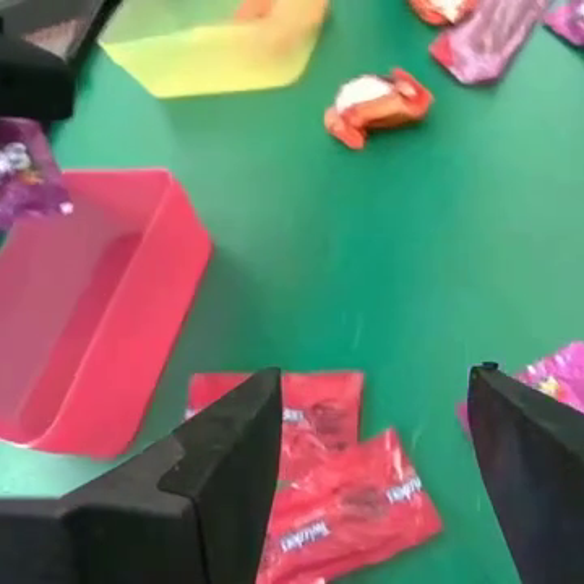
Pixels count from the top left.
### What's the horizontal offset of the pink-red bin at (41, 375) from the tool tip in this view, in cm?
Probably 21.9 cm to the left.

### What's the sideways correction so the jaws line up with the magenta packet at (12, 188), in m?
Estimate: 0.178 m to the left.

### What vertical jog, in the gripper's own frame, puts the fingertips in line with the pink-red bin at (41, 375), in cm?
It's 12.6 cm down.

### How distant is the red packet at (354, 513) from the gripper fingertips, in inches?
The gap is 6.7 in.

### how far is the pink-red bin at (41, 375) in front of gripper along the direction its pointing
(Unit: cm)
23.8 cm in the pointing direction.

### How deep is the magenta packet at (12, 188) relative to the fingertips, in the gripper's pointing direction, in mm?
The magenta packet at (12, 188) is 180 mm ahead.

